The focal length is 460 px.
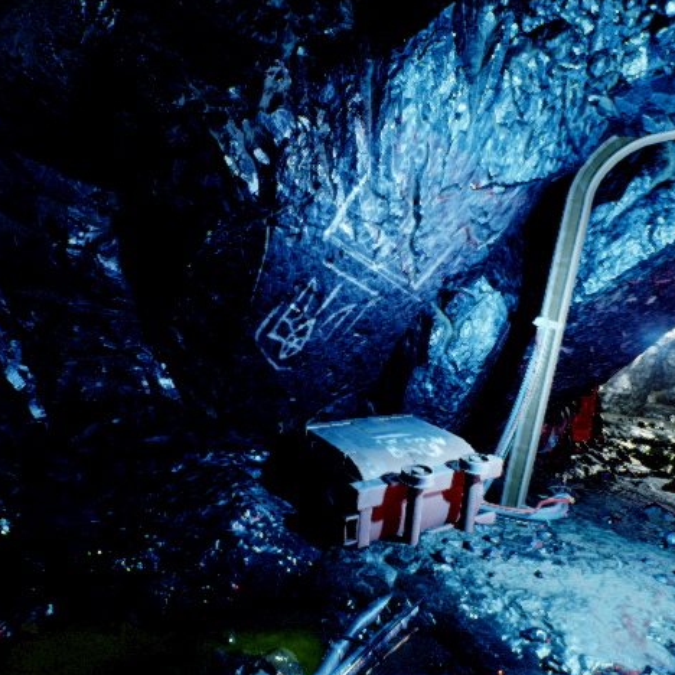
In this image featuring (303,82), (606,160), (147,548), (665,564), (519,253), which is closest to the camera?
(147,548)

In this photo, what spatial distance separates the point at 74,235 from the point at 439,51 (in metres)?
3.22

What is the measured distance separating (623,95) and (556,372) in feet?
9.94

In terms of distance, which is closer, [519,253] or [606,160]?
[606,160]

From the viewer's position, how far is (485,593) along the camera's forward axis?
2.98 meters

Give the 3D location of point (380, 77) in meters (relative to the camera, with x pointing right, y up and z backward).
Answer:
(0.31, 1.85, -3.42)

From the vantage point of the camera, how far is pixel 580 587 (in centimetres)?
314

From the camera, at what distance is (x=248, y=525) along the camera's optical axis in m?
3.29

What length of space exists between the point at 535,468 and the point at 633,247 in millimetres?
3566

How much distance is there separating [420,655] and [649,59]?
14.3 feet

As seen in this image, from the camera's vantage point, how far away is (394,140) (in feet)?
12.1

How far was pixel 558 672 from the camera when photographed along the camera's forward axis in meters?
2.28

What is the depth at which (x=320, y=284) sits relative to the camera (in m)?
4.27

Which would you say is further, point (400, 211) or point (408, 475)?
point (400, 211)

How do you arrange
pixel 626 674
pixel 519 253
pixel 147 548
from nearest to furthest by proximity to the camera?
pixel 626 674
pixel 147 548
pixel 519 253

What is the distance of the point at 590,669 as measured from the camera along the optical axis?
2301 mm

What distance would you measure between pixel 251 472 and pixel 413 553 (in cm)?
161

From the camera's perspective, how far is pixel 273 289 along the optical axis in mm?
4104

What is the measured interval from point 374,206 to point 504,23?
5.06ft

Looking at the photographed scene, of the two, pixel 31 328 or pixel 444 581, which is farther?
pixel 31 328

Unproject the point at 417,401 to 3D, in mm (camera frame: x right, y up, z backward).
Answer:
(888, -724, -5059)

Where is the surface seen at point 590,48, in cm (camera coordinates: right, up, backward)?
(185, 210, -348)

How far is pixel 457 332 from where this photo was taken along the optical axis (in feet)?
16.0
